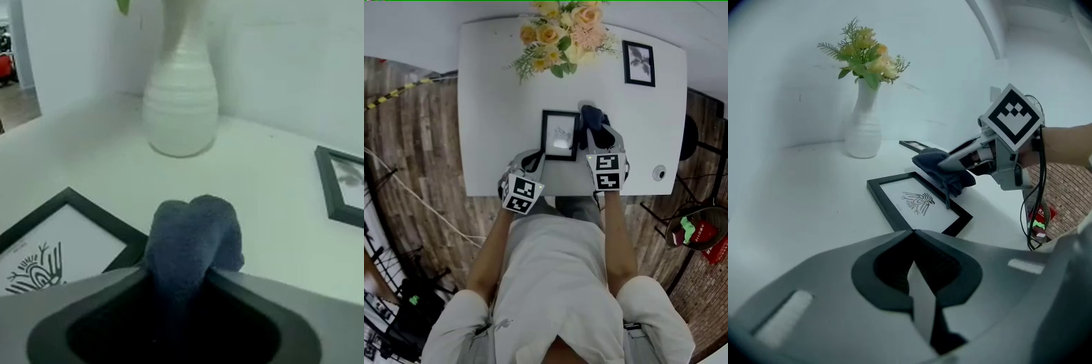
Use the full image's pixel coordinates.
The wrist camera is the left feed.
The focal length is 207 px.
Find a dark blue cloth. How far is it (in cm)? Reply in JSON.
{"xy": [194, 228], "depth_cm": 10.6}
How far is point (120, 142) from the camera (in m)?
0.305
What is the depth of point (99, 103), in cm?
44.8
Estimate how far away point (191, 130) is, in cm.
24.4
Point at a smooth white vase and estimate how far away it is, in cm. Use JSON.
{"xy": [180, 106], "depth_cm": 22.6}
